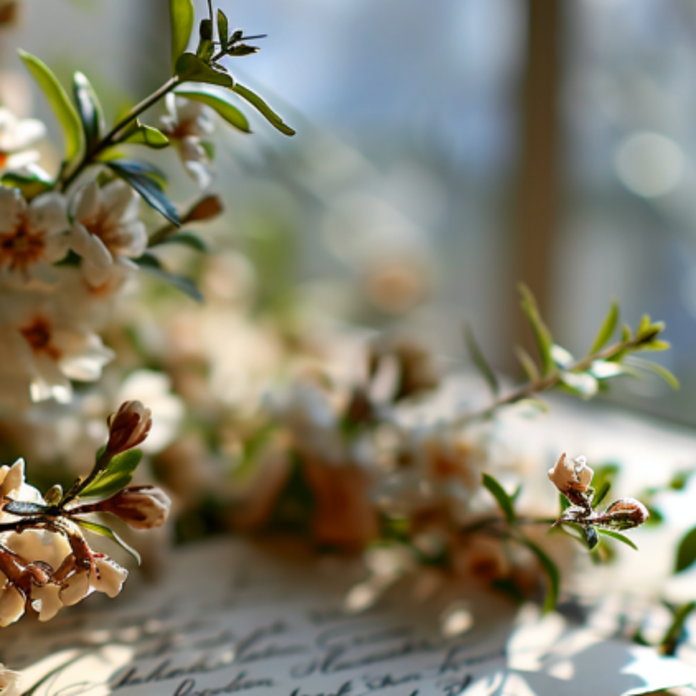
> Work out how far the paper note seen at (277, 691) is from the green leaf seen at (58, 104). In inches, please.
4.5
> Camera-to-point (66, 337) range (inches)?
11.2
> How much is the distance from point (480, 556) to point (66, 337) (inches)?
4.0
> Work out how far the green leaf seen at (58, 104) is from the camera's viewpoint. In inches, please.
11.1
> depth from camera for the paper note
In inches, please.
11.0
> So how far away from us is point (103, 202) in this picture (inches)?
10.6
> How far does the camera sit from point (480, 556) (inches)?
12.6
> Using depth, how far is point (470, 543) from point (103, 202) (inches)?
4.4
